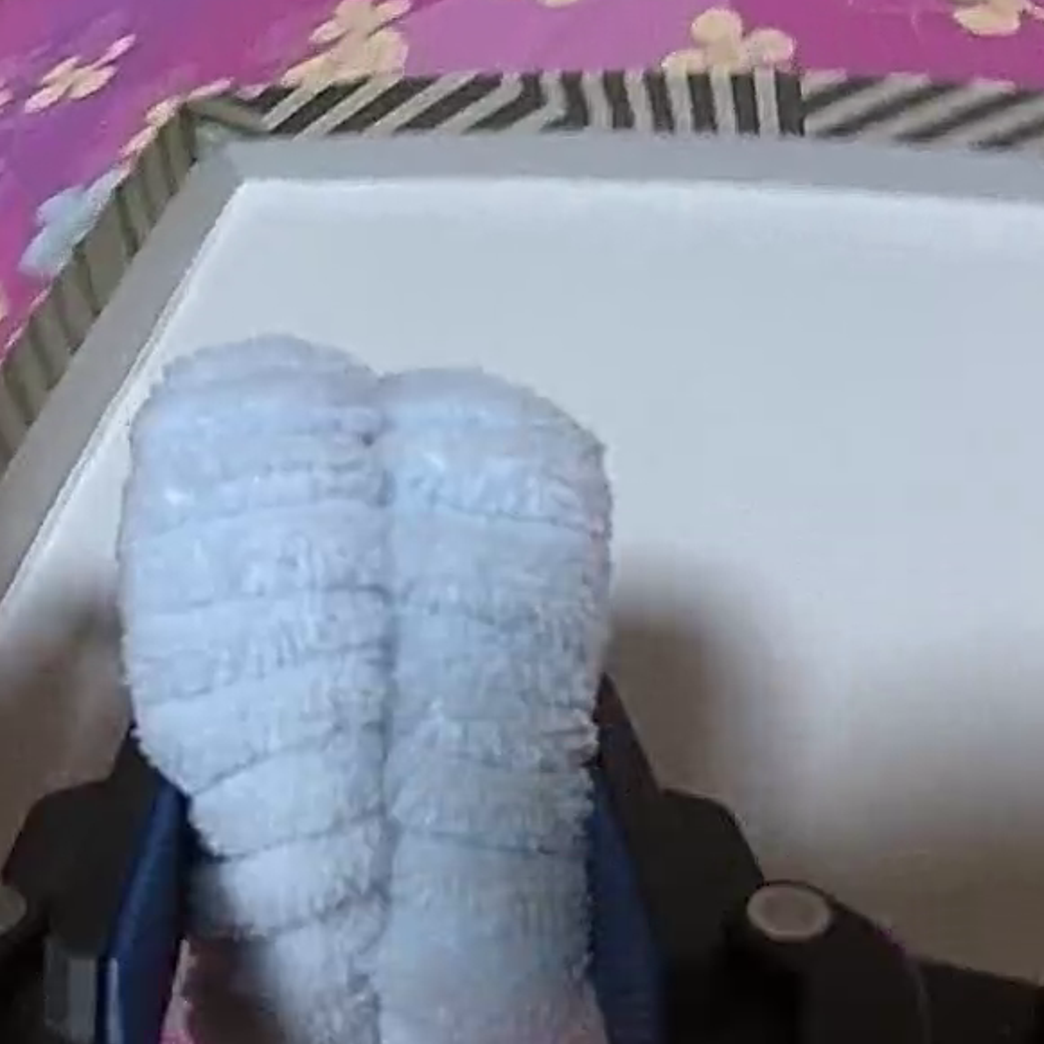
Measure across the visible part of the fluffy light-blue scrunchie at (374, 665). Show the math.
Actual span ≈ 4.3 cm
Opposite edges: (130, 729), (597, 737)
Span in the image = √((597 − 130)² + (737 − 729)²) = 467 px
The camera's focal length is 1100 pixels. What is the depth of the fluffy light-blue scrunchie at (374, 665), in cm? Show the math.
Depth = focal length × actual span ÷ span in the image = 1100 × 4.3 ÷ 467 = 10.1 cm
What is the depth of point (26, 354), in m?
0.28
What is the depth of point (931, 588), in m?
0.19
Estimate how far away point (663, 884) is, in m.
0.08
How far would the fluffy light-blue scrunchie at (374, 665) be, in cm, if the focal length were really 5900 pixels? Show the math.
Depth = focal length × actual span ÷ span in the image = 5900 × 4.3 ÷ 467 = 54.3 cm
